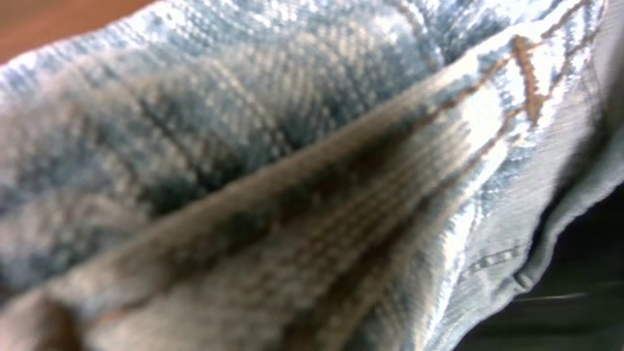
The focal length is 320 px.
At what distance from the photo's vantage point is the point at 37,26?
1.337 feet

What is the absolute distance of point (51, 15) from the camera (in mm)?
409

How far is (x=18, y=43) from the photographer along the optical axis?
40.6 centimetres
